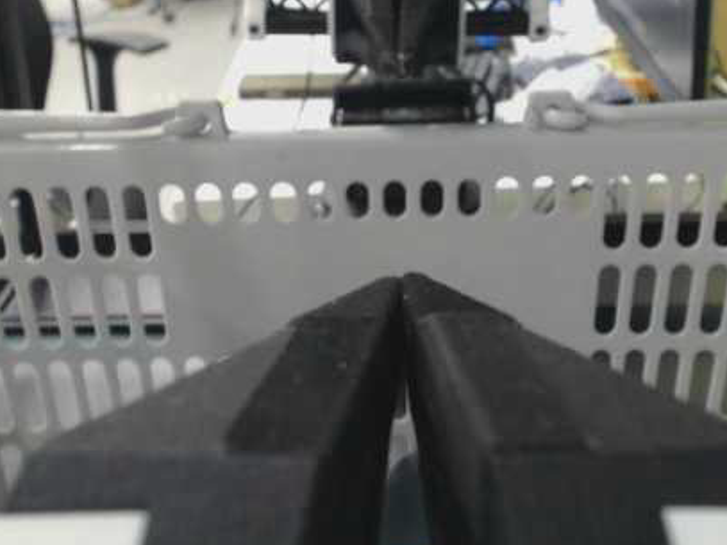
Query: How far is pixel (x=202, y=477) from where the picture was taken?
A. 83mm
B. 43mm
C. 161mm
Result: A. 83mm
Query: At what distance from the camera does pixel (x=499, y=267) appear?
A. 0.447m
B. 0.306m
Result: A. 0.447m
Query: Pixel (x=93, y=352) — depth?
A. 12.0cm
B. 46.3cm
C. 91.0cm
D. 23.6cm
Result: B. 46.3cm
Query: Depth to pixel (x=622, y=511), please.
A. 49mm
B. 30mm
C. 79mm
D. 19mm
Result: C. 79mm
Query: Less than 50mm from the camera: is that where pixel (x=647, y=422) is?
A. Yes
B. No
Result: B. No
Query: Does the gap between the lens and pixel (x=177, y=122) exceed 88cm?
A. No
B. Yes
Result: A. No
